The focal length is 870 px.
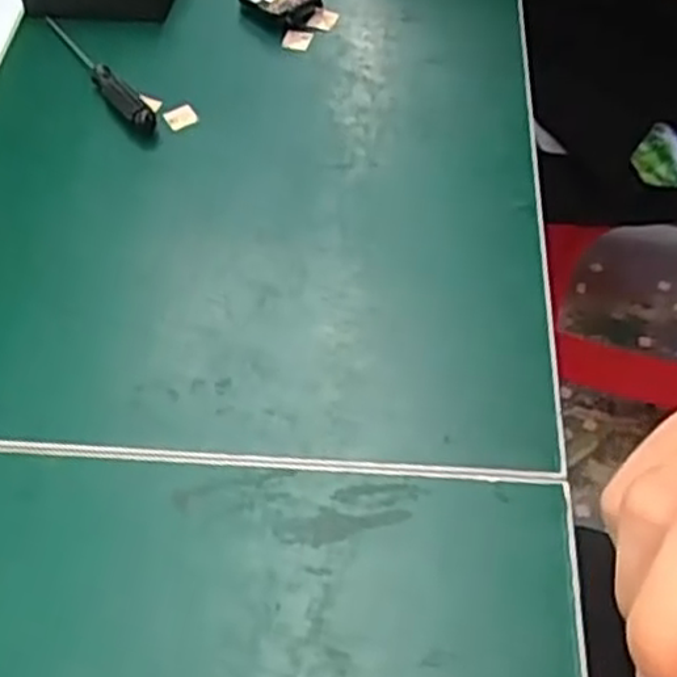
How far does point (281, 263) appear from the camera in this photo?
0.396 metres

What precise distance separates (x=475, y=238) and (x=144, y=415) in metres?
0.170

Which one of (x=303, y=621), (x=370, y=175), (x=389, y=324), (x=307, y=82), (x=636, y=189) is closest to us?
(x=303, y=621)

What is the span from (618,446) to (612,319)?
25.3cm

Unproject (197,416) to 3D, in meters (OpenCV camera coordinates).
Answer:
(-0.057, 0.031, 0.349)

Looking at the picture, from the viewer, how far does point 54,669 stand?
0.295 meters

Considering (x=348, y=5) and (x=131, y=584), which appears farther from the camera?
(x=348, y=5)

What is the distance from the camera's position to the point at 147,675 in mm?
294

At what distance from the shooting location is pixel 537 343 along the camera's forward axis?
367 millimetres

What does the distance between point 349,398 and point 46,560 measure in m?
0.131

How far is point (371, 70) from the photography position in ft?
1.547

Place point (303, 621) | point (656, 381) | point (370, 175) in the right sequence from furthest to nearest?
point (656, 381) > point (370, 175) > point (303, 621)

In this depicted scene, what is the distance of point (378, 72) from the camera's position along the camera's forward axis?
469mm

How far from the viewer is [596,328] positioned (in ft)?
4.393

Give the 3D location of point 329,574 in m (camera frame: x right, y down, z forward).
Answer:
(-0.003, 0.083, 0.311)

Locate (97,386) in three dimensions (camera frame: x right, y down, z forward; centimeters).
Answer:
(-9.9, 2.0, 35.4)

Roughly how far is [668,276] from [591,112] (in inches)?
28.41

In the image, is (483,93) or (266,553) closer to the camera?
(266,553)

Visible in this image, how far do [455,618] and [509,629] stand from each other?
18 mm

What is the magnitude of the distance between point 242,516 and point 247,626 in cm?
4.0

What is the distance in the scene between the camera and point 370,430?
1.125 feet

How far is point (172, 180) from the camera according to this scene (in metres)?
0.428

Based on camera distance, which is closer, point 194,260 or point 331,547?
point 331,547
